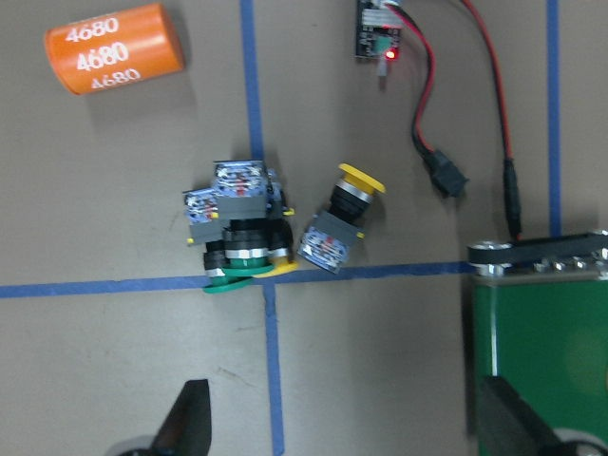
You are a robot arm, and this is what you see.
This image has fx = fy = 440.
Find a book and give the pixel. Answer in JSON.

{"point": null}

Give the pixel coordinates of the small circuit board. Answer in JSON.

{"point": [380, 28]}

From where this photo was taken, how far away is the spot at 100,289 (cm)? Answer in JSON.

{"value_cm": 35.2}

